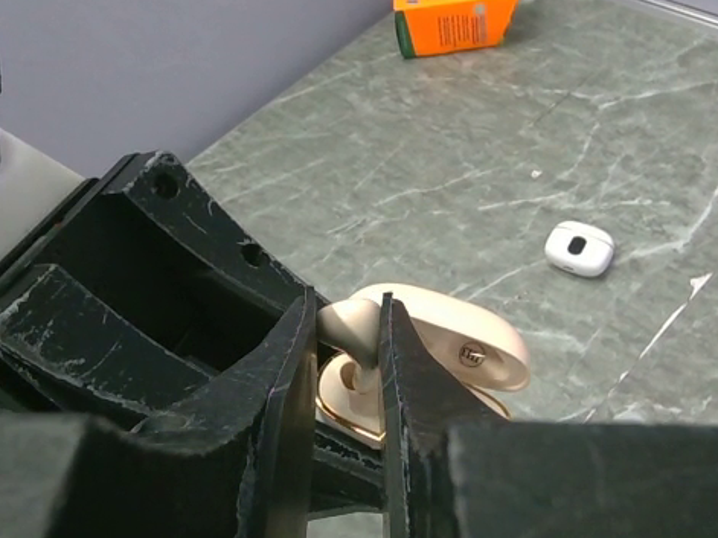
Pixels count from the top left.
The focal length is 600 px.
Give the depth of the beige earbud at (357, 328) relative to the camera. Answer in centimeters.
Answer:
14.9cm
the depth at the surface at (639, 307) (centimeters)?
Answer:
48.1cm
what is distance of the surface at (538, 124) to the camera
Answer in centimeters.
Answer:
61.4cm
Of the surface at (233, 273) and the surface at (706, 185), which lies nearer to the camera?
Answer:
the surface at (233, 273)
ok so the surface at (206, 64) and the surface at (394, 232), which one is further away from the camera in this shot
Answer:
the surface at (206, 64)
